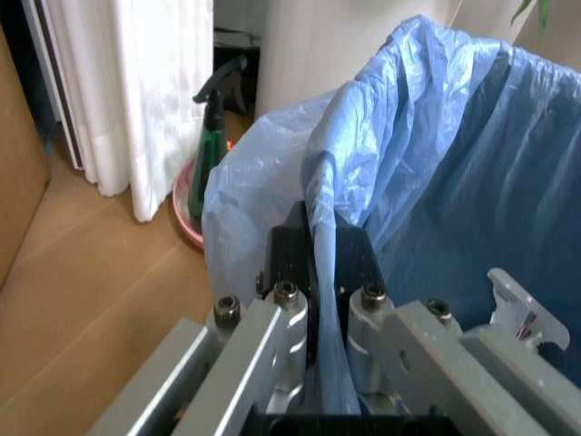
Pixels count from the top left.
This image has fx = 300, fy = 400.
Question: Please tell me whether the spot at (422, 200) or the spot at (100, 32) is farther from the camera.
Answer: spot at (100, 32)

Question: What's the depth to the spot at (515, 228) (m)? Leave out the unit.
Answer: 0.192

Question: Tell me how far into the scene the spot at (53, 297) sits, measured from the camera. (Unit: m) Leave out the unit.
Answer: 0.418

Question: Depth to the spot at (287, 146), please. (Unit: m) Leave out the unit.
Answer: 0.169

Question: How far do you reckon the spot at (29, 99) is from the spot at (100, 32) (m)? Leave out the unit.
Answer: 0.226

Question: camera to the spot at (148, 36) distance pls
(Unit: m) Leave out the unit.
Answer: 0.402

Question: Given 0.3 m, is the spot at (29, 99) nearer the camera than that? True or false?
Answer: false

